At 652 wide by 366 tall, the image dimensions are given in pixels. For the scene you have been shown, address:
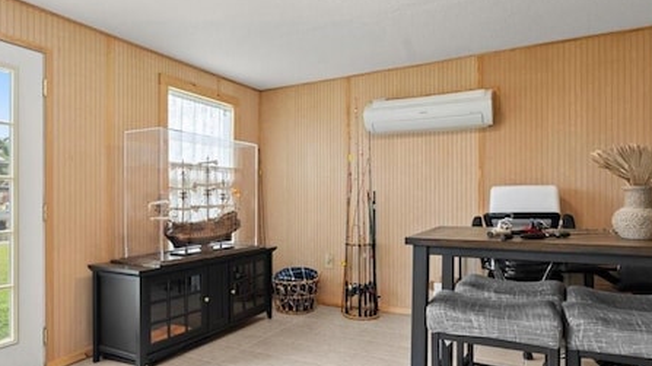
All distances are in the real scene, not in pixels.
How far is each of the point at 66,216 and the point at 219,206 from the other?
3.87 ft

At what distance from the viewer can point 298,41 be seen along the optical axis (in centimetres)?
350

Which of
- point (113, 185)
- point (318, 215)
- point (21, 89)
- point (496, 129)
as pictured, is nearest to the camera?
point (21, 89)

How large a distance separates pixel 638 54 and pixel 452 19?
1507mm

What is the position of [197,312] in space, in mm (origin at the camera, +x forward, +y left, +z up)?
(3215, 979, -985)

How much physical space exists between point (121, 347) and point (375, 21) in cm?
286

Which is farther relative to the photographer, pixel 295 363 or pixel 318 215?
pixel 318 215

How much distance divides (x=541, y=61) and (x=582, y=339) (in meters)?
2.80

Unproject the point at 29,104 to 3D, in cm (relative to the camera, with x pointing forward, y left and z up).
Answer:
(266, 189, 50)

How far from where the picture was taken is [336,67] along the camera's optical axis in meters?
4.23

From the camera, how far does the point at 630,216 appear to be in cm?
180

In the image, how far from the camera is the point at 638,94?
3522mm

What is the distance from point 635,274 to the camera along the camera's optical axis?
9.29ft

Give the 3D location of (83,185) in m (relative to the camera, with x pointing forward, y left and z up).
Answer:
(2.99, 1.73, -0.02)

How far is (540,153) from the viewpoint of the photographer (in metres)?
3.80

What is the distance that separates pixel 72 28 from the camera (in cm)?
295

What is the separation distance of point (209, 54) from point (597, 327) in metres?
3.31

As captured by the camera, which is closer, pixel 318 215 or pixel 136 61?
pixel 136 61

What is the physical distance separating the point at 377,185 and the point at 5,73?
3.17 meters

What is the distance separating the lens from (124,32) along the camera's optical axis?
3.17 metres

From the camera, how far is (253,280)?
12.6ft

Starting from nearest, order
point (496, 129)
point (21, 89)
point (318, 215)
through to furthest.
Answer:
point (21, 89) < point (496, 129) < point (318, 215)

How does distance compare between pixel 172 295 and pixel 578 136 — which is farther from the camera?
pixel 578 136
